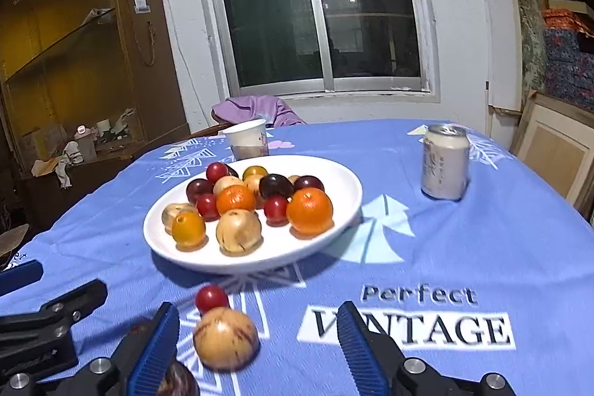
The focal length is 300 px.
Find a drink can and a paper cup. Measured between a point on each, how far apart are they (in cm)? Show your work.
Drink can: pixel (445, 161), depth ≈ 30.4 cm
Paper cup: pixel (247, 138), depth ≈ 45.5 cm
Difference across the image ≈ 25.2 cm
Depth difference = 45.5 − 30.4 = 15.1 cm
Total distance = √(difference across the image² + depth difference²) = √(25.2² + 15.1²) = 29.4 cm
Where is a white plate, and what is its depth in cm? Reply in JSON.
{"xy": [334, 186], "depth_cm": 36.3}
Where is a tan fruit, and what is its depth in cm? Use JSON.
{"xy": [226, 338], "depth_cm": 18.1}
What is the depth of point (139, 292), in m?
0.28
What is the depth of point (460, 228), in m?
0.27
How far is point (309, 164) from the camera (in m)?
0.41
